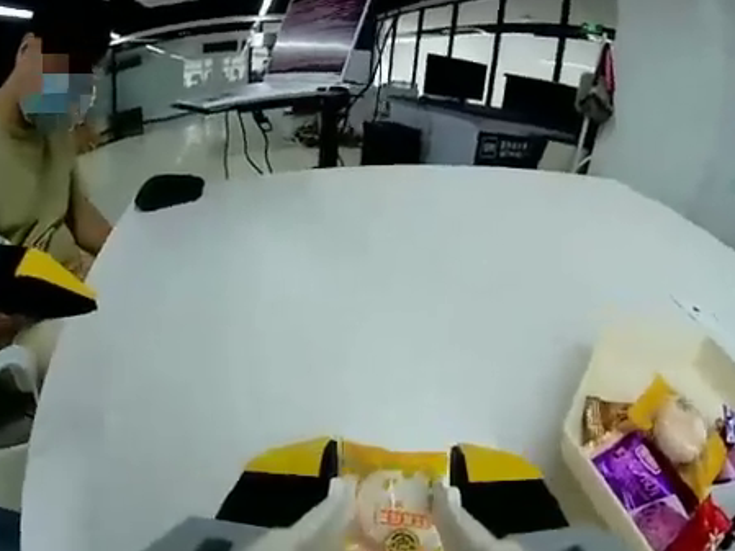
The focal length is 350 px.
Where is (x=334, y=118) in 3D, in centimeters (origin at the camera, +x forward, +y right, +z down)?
(72.5, -7.7, -35.6)

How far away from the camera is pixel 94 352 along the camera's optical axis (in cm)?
17.8

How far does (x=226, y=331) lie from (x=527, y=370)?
19.6cm

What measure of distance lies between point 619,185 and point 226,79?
5914mm

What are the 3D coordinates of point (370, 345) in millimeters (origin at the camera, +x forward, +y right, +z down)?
(210, 2, 43)

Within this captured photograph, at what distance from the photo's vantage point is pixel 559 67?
2.69 metres

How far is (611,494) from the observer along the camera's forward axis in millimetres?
89

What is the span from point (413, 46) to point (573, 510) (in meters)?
5.67

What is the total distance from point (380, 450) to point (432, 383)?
0.06 m

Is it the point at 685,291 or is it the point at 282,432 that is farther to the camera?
the point at 685,291

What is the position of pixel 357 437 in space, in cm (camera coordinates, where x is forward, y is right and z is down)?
(15.5, -0.6, 7.8)

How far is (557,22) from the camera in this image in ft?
8.10

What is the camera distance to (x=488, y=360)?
0.667 feet

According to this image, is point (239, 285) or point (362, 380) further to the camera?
point (239, 285)

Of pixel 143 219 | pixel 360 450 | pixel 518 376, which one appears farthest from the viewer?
pixel 143 219

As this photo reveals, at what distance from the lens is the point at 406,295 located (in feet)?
0.85

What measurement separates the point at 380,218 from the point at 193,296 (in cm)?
21.6

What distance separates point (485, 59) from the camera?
3529 millimetres

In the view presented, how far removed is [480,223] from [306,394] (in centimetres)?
29.7

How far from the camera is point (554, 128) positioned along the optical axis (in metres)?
2.08

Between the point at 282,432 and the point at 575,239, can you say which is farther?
the point at 575,239

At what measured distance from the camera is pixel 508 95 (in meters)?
3.13

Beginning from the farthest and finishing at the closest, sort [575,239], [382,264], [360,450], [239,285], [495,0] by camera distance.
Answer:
[495,0] > [575,239] > [382,264] > [239,285] > [360,450]
